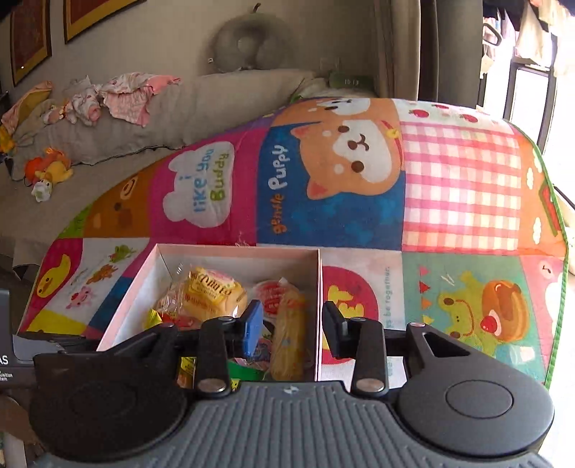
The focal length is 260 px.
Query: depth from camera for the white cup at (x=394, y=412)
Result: This photo doesn't show any white cup.
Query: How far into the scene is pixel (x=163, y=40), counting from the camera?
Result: The depth is 889 mm.
